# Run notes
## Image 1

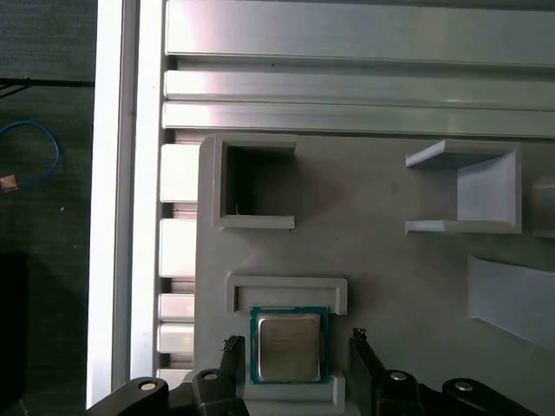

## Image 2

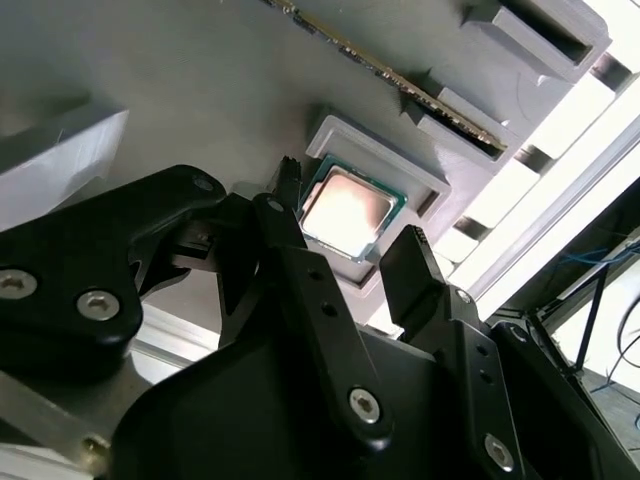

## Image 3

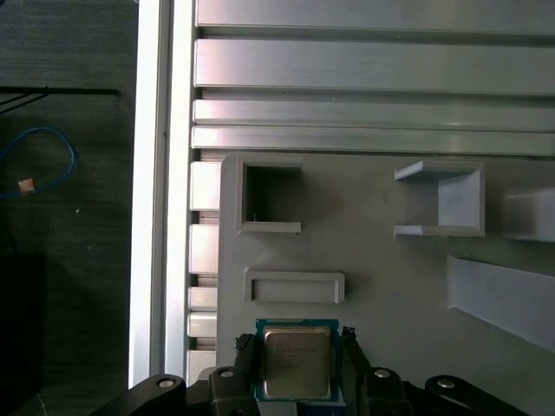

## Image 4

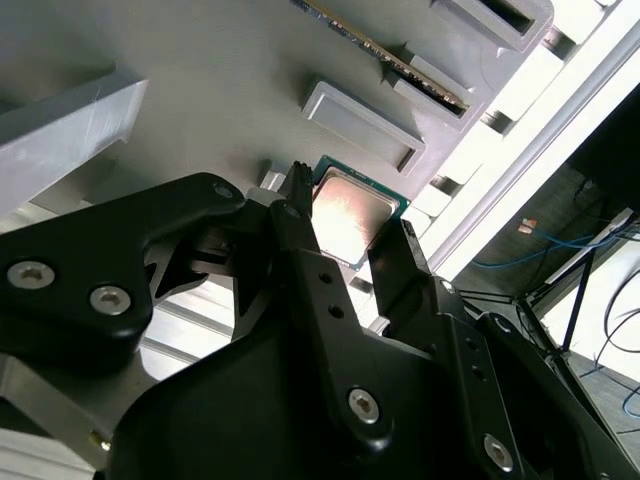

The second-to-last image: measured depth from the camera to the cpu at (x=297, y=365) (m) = 0.15
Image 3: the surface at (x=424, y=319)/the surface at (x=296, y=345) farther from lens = surface at (x=424, y=319)
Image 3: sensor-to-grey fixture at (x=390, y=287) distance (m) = 0.21
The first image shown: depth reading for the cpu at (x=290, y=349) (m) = 0.16
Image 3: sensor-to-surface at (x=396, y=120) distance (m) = 0.22
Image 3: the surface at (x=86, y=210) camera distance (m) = 1.07
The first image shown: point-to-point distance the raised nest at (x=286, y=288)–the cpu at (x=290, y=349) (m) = 0.03
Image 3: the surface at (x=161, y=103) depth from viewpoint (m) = 0.22
